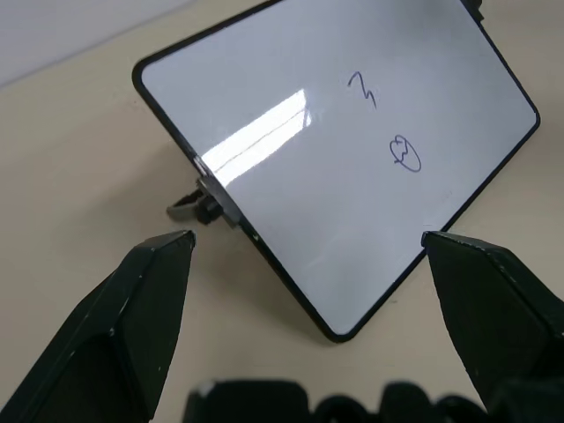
wondering how long the squiggle is
(A) 12 mm
(B) 19 mm
(C) 8 mm
(D) 31 mm
(D)
i need the depth for the squiggle
(A) 243 mm
(B) 381 mm
(A)
